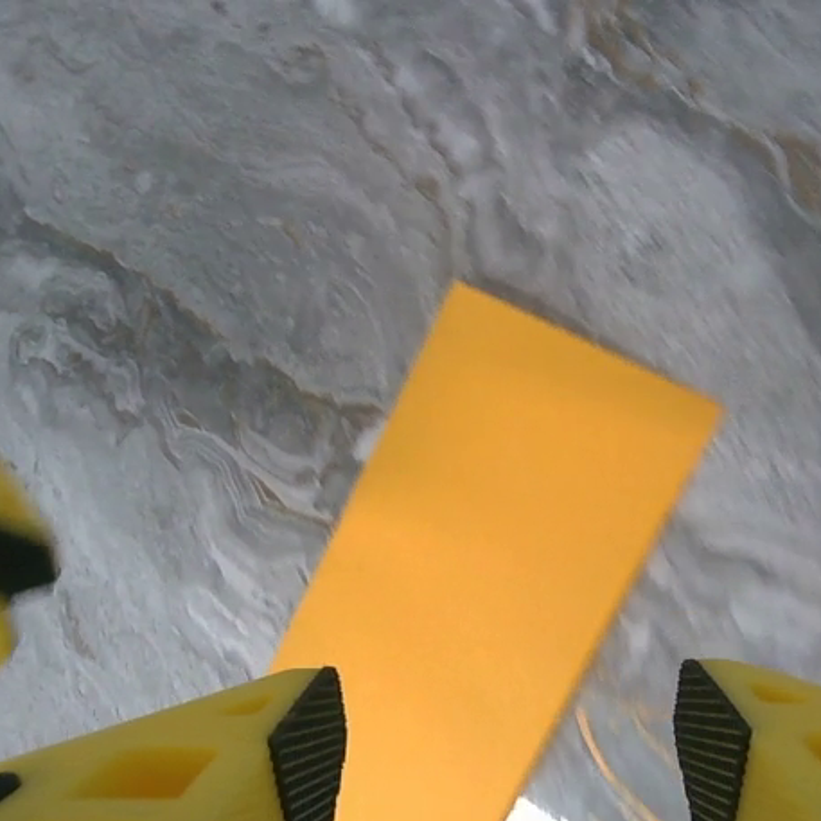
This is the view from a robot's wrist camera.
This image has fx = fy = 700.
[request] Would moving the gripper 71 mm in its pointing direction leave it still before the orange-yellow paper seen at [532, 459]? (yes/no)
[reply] yes
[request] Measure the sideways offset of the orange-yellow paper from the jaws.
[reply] 9 mm to the right
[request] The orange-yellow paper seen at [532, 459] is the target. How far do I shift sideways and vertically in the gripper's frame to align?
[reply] 9 mm to the right, 27 mm down
